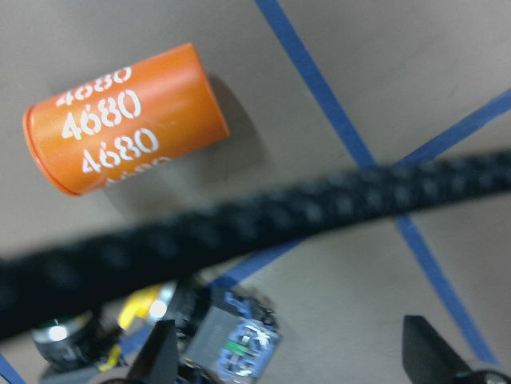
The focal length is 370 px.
1. How long would the orange cylinder be if I held it up to a ruler?
3.1 inches
2. Looking at the orange cylinder, how wide is it?
1.7 inches
3. Estimate the camera's range to the orange cylinder.
6.1 inches
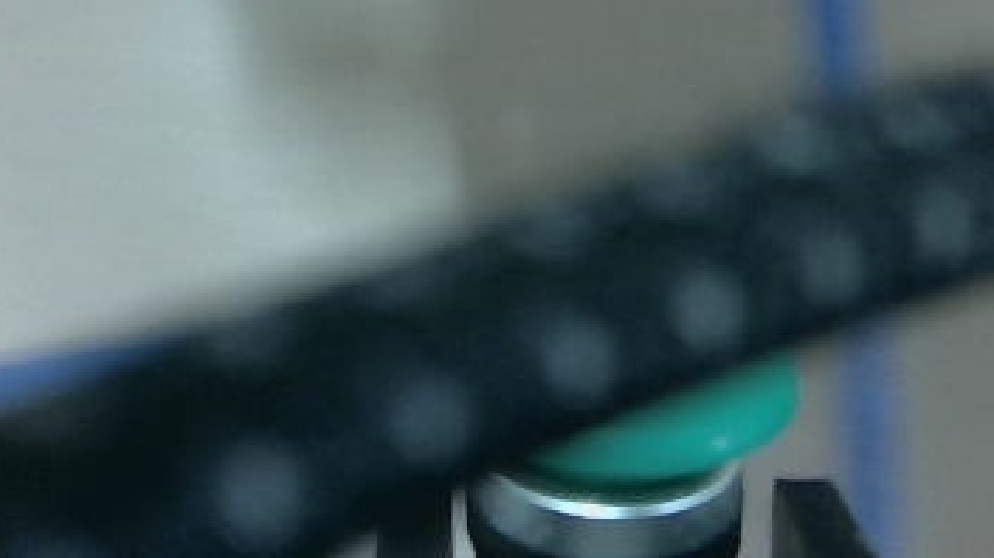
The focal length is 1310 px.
4. How long would the green button be if I held it up to a ruler?
0.9 inches
5. Estimate the camera's range to the green button.
4.9 inches
